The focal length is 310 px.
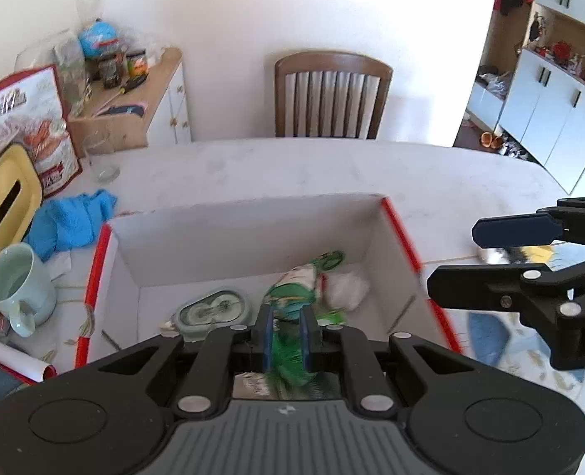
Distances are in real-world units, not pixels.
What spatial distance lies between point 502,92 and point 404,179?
2.663m

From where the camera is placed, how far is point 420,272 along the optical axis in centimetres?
25.0

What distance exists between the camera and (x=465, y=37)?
40.02 inches

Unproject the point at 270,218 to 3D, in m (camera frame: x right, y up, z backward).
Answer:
(-0.022, 0.019, -0.307)

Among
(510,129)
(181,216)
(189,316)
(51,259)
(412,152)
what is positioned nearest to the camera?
(181,216)

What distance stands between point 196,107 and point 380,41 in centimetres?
78.7

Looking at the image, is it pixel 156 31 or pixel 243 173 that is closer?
pixel 243 173

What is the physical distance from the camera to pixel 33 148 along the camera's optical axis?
369 mm

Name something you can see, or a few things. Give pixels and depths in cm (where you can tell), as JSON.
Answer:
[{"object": "cluttered cabinet", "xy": [156, 98], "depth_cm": 66.6}, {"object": "glass", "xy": [102, 161]}, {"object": "pale green mug", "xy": [19, 289]}, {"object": "wooden chair", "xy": [331, 94], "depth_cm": 112.8}, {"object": "red-and-white bag", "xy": [36, 127], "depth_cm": 35.8}, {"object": "blue cloth", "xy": [69, 223], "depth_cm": 35.2}]

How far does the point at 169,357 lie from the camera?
8.3cm

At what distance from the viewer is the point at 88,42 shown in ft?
2.258

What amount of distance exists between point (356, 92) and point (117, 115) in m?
0.924

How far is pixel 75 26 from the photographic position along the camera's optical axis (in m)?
0.668

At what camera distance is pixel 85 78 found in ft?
2.082

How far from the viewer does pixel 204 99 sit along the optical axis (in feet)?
3.618

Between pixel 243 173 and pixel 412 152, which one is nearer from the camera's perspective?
pixel 243 173

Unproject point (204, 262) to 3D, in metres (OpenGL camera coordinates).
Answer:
(-0.096, -0.027, -0.331)

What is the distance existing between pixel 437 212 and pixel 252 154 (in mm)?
334
